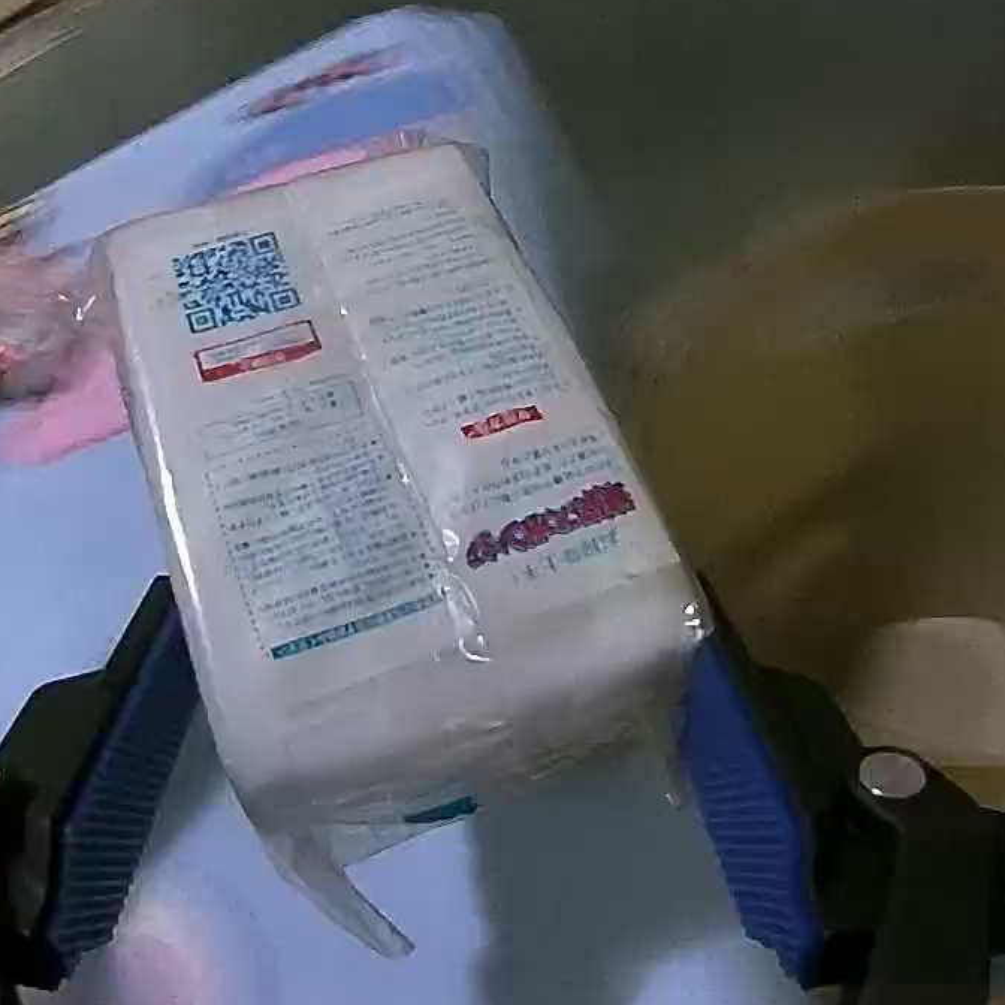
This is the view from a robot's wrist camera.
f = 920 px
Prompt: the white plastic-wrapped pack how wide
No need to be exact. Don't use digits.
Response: Five centimetres

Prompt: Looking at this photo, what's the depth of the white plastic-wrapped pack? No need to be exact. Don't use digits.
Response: Ten centimetres

